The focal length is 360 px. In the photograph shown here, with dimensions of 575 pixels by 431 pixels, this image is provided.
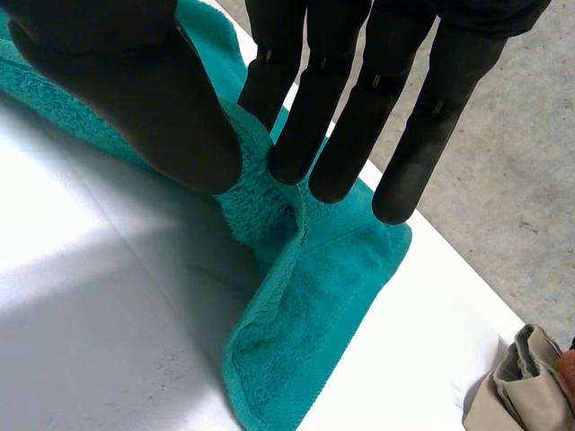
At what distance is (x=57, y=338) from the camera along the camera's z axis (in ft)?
0.409

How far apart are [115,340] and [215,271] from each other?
0.065 m

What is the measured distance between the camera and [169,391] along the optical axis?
0.451 feet

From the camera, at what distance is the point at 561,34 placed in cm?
49.6

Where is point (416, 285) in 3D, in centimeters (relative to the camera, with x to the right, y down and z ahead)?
(13.8, 7.6, 36.9)

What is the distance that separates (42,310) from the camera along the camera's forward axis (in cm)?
12.7

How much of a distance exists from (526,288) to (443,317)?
315mm

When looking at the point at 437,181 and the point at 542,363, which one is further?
the point at 437,181

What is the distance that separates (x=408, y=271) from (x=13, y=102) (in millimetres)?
358

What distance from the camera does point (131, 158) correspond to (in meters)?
0.201

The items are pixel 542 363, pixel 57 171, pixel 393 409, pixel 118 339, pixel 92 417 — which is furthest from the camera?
pixel 542 363

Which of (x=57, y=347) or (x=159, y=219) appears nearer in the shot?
(x=57, y=347)

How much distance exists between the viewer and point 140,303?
155 millimetres

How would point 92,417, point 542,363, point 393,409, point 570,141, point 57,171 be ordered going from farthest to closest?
point 570,141, point 542,363, point 393,409, point 57,171, point 92,417

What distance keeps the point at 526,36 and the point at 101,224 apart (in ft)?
2.037

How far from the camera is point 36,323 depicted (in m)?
0.123

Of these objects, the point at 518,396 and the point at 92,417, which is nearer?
the point at 92,417

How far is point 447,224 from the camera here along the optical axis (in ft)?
2.001

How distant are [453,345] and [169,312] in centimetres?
27.9

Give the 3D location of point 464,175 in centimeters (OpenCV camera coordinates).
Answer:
(29.9, -6.2, 58.4)

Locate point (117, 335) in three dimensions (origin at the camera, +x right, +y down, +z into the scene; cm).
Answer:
(-6.6, 4.8, 13.9)

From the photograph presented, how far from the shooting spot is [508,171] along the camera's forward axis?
1.818 ft

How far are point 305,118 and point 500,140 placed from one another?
540 millimetres
